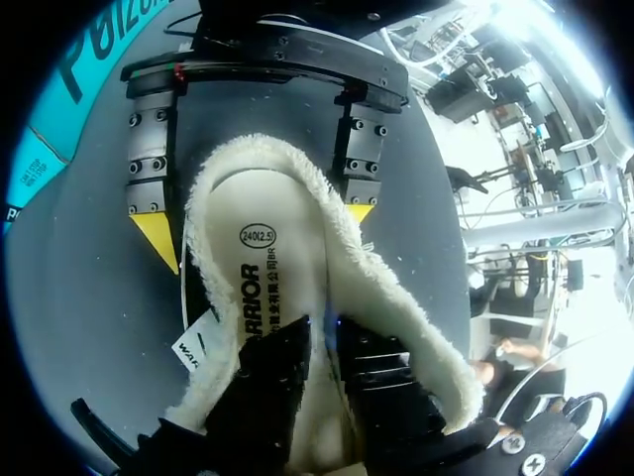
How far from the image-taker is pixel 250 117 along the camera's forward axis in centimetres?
12.3

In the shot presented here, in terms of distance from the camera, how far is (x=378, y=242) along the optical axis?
152mm

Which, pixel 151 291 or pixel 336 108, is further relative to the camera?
pixel 336 108

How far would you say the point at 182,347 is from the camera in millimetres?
71

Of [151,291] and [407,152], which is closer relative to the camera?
[151,291]

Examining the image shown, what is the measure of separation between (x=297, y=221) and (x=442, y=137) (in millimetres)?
2026

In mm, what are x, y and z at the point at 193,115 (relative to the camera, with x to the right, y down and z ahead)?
(-92, -92, 107)

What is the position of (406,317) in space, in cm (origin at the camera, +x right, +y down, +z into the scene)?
(3.3, 2.9, 7.5)

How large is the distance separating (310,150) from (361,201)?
0.065 m

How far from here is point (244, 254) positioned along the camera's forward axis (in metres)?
0.092

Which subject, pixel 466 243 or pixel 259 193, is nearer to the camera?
pixel 259 193

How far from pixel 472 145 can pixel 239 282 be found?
9.025 ft

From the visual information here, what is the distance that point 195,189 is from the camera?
7.3cm

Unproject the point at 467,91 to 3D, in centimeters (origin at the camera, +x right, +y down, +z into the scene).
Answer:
(124.1, -131.8, 111.1)

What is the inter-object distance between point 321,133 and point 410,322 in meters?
0.139

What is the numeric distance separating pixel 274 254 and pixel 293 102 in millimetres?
124

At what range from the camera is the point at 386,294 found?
80mm

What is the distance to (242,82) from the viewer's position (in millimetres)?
122

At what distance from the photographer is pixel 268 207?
95 mm

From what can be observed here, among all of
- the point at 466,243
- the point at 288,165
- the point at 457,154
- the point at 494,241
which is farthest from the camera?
the point at 457,154

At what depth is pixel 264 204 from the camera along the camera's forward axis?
0.094 m

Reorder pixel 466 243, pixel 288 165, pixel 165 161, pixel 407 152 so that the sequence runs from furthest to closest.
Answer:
pixel 466 243 → pixel 407 152 → pixel 288 165 → pixel 165 161

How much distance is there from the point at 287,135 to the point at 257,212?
74 millimetres
